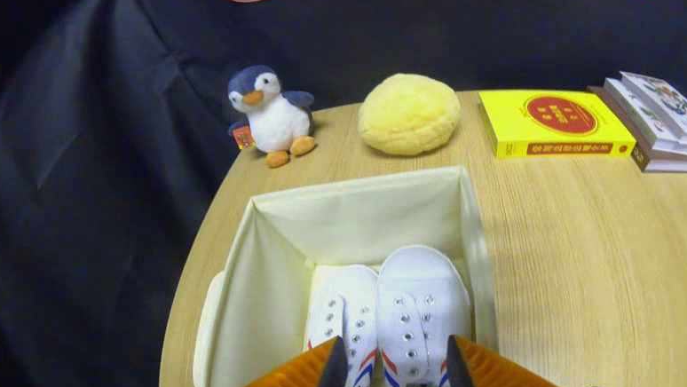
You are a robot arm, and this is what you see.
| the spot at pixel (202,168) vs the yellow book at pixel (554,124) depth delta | 54.9 centimeters |
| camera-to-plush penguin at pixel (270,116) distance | 53.2 centimeters |
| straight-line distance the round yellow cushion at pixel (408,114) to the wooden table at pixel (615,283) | 39.6 centimeters |
